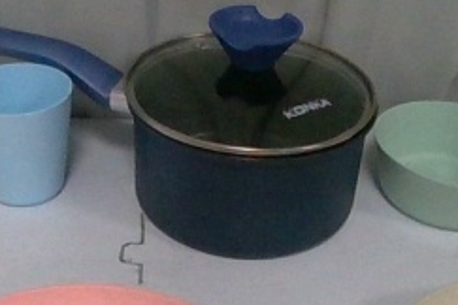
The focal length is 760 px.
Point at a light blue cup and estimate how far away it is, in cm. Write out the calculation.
Position in the image: (14, 155)
Opposite edges: (16, 63), (16, 204)
Span in the image = 204 - 63 = 141 px
Physical span ≈ 10.3 cm
Distance = focal length * physical span / span in the image = 760 * 10.3 / 141 = 55.5 cm
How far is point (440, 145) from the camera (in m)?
0.606
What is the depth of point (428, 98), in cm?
61.3
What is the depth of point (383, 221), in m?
0.541
